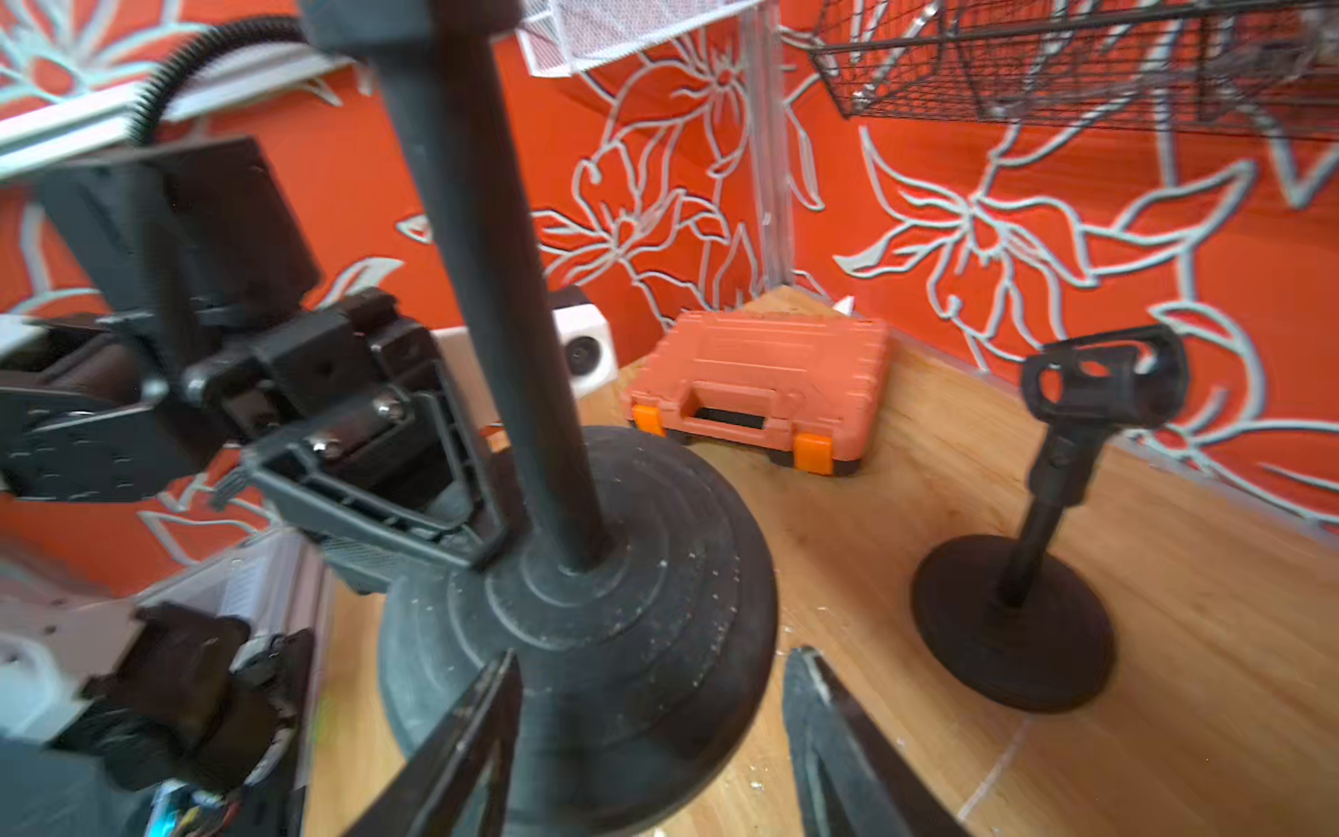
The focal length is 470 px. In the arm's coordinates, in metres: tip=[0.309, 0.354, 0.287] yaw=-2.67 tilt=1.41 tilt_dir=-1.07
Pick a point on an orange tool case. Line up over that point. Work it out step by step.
Orange tool case: pixel (761, 385)
Going straight down, the gripper lands at: (671, 707)
Gap right in the image ~ 0.068 m
Gap up in the image ~ 0.369 m
Image right, in the arm's axes = (cos(yaw), sin(yaw)) = (cos(-2.67), sin(-2.67)) = (-0.891, -0.454)
Image up, in the arm's axes = (-sin(yaw), cos(yaw)) = (0.454, -0.891)
Move = gap right * image right + gap up * image up = 0.068 * (-0.891, -0.454) + 0.369 * (0.454, -0.891) = (0.107, -0.360) m
Target = tip + move = (0.309, 0.354) + (0.107, -0.360) = (0.416, -0.006) m
Distance to move = sqrt(0.107**2 + (-0.360)**2) = 0.376 m
Lined up to begin with (within 0.02 m)? 0.376 >= 0.02, so no
